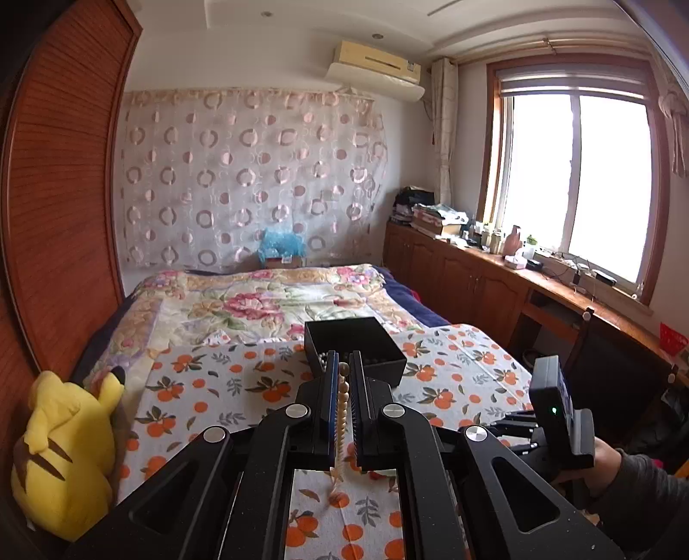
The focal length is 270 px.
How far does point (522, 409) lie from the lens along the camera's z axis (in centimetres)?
34.4

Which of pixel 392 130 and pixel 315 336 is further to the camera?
pixel 392 130

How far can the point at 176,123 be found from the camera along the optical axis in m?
1.413

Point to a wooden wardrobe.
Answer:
[57, 194]

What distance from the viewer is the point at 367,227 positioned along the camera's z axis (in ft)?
7.767

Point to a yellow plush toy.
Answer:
[65, 452]

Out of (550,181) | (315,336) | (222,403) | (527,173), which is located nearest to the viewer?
(222,403)

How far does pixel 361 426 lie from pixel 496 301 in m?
1.610

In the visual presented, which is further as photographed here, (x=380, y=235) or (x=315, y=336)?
(x=380, y=235)

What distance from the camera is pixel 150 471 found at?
190 mm

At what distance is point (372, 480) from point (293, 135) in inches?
86.75

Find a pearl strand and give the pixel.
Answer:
(342, 403)

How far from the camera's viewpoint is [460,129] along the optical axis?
6.154 ft

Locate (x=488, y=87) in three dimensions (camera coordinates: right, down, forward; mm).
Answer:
(1213, -1730, 1472)

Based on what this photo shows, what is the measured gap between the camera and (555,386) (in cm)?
16.3

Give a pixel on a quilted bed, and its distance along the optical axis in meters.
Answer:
(265, 297), 1.272 meters

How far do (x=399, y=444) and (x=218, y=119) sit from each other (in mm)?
2241

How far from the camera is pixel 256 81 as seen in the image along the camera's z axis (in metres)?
1.519

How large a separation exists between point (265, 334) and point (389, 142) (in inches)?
80.66

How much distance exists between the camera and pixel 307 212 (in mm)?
2157

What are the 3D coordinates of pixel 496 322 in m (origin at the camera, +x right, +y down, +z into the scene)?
(0.922, 0.180, 1.416)
